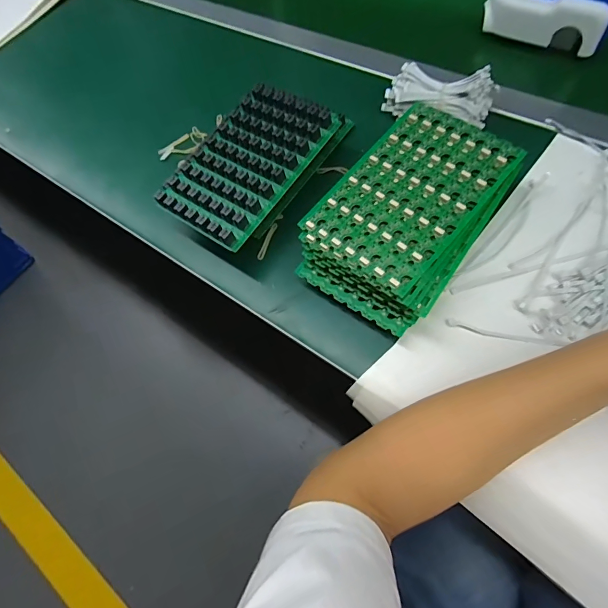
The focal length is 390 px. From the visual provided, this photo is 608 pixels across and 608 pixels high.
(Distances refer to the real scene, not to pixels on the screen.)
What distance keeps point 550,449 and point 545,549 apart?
7.6 centimetres

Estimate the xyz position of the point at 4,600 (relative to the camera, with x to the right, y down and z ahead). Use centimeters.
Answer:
(-96.6, 95.4, 124.6)

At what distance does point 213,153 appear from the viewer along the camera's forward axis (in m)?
0.422

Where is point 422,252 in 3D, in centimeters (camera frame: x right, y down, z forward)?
(10.2, -4.5, 33.5)

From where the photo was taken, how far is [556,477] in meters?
0.306

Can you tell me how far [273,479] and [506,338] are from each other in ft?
2.793

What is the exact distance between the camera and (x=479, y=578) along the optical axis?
0.406 metres

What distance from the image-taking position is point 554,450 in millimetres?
313

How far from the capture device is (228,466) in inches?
42.72

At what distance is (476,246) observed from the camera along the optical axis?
0.384 meters

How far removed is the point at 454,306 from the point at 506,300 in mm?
47

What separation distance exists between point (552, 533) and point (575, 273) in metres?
0.220

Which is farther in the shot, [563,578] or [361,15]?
[361,15]

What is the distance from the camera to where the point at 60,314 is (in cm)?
132.1

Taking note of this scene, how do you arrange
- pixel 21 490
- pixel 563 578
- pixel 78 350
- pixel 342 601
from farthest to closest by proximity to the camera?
pixel 78 350
pixel 21 490
pixel 563 578
pixel 342 601

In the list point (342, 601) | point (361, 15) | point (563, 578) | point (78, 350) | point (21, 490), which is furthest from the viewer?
point (78, 350)

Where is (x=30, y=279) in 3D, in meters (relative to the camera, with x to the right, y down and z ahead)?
(-0.988, -0.088, 1.396)

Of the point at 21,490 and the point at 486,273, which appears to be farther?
the point at 21,490

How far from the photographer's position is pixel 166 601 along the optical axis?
0.950 metres

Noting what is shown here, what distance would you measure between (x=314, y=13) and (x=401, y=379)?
43.78 inches

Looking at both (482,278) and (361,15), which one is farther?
(361,15)

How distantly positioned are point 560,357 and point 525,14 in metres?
0.431

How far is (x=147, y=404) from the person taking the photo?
1179 millimetres
